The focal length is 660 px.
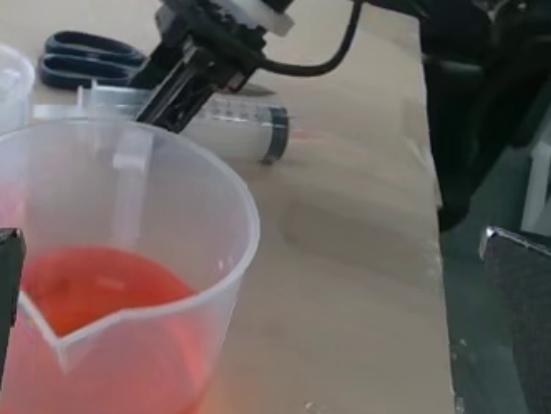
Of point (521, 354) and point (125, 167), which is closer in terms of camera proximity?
point (521, 354)

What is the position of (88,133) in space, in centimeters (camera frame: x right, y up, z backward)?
(-6.4, 2.6, -22.0)

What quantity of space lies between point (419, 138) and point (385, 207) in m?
0.10

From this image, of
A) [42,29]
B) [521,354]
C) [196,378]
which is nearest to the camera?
[521,354]

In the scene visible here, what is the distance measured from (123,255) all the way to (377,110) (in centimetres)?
31.7

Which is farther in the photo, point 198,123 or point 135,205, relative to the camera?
point 198,123

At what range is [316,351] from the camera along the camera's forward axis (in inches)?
12.05

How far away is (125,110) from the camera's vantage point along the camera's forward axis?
0.39m

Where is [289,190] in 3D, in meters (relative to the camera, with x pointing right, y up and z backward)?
(0.008, 0.011, -0.405)

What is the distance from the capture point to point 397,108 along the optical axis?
1.743 ft

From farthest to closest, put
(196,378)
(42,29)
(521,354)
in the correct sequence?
1. (42,29)
2. (196,378)
3. (521,354)

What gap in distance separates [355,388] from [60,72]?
1.002ft

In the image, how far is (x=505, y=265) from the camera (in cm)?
10.3

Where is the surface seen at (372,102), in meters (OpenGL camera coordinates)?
(0.075, 0.083, -0.529)

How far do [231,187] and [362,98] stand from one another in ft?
1.11

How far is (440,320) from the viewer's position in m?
0.35

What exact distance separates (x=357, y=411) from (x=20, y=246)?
217mm

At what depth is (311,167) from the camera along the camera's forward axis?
0.43m

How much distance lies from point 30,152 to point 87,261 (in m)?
0.05

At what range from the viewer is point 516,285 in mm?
97

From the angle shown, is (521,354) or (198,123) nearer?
(521,354)

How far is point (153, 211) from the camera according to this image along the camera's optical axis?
0.787 feet

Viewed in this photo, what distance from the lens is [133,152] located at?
22.8 centimetres
